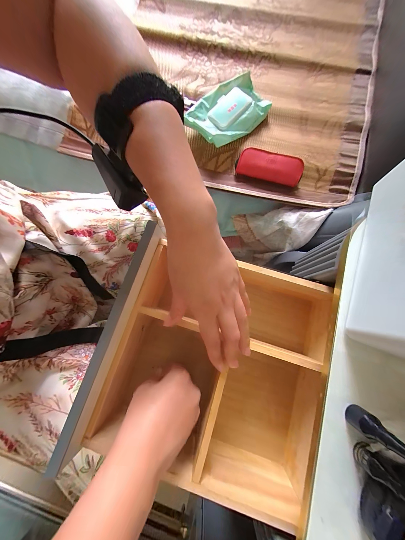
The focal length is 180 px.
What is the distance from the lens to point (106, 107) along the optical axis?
13.8 cm

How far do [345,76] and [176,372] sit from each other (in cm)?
76.9

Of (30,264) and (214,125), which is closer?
(30,264)

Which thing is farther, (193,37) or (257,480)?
(193,37)

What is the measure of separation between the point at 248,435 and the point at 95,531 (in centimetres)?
21.1

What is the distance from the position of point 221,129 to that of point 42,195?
41.2cm

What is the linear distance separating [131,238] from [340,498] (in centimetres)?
43.3

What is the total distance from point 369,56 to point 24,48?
2.494 ft

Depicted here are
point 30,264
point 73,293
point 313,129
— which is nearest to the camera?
point 30,264

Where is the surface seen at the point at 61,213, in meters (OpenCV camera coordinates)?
(-0.280, -0.112, 0.349)

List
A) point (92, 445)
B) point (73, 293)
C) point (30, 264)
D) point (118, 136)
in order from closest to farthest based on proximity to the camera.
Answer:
point (118, 136) < point (92, 445) < point (30, 264) < point (73, 293)

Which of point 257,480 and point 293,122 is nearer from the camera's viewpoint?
point 257,480

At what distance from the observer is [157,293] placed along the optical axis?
26.7cm

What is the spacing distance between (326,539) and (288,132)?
0.629 meters

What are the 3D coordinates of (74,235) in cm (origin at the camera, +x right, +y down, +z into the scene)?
(-25.1, -6.8, 34.5)

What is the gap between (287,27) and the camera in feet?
1.636

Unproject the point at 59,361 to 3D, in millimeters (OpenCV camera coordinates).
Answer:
(-259, 166, 319)

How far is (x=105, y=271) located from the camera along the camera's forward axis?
37.9 cm

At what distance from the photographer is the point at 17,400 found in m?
0.280

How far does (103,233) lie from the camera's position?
1.171 feet

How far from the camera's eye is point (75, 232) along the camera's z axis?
0.346 metres

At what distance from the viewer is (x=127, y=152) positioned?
0.153 m

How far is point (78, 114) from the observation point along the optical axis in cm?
46.8
